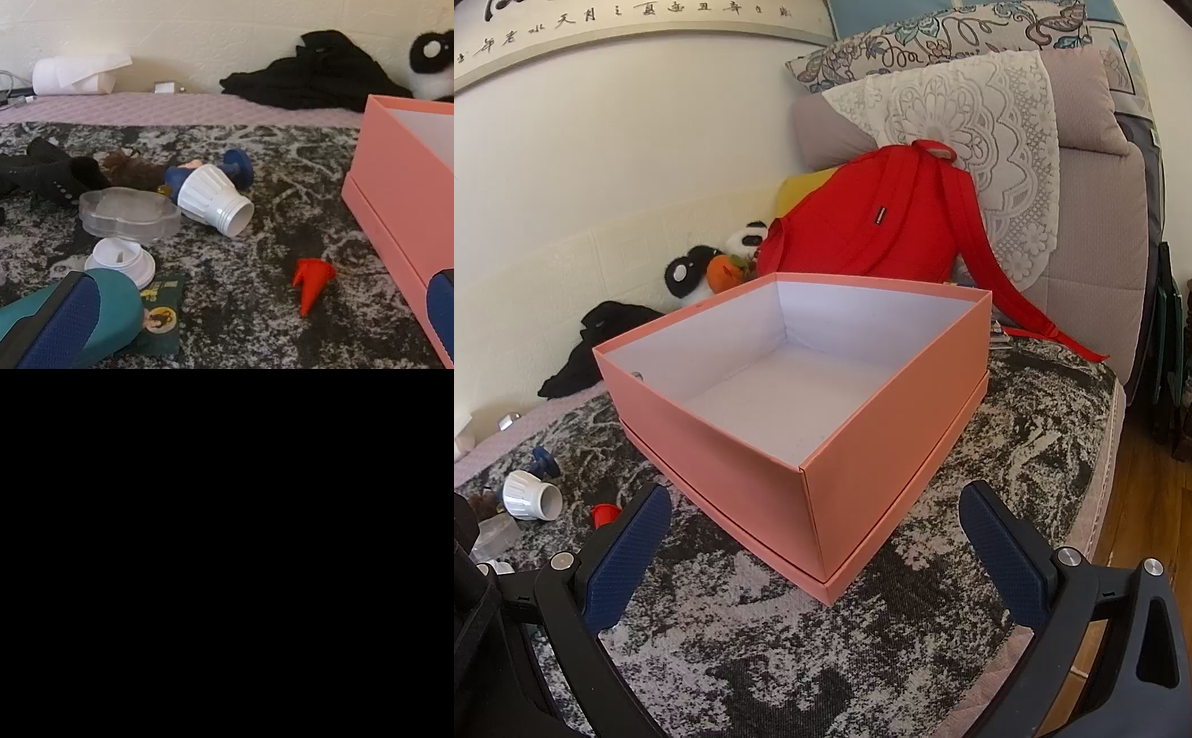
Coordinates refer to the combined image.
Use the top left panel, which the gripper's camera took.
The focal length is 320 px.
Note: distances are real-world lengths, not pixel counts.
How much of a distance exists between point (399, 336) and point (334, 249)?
114 mm

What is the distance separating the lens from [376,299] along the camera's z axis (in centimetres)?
29.5

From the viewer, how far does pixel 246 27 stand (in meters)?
0.70

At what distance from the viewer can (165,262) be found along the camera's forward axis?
33.1 centimetres

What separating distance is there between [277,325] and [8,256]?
26.2cm

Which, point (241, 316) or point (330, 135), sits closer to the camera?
point (241, 316)

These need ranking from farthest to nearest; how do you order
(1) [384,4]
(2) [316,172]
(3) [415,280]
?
(1) [384,4]
(2) [316,172]
(3) [415,280]

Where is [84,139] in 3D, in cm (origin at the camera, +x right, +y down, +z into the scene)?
(-21.2, -6.4, 51.3)

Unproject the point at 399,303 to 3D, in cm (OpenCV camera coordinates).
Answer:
(15.0, 10.9, 29.0)

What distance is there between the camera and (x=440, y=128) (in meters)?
0.38

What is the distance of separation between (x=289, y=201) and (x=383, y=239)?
0.396ft

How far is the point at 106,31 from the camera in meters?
0.70

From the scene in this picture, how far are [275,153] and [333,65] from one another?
30.0 cm

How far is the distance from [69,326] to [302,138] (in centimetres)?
48.7

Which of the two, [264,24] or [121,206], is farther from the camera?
[264,24]

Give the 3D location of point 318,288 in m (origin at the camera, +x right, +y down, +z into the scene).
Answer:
(0.075, 0.088, 0.292)

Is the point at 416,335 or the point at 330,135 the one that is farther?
the point at 330,135

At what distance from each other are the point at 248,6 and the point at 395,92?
1.123ft

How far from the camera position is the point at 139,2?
668 mm

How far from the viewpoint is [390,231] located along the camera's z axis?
0.32 m

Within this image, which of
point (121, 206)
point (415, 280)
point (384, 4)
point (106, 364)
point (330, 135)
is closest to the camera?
point (106, 364)

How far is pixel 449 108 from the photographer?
1.224 feet

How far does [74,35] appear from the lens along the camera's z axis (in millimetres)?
701
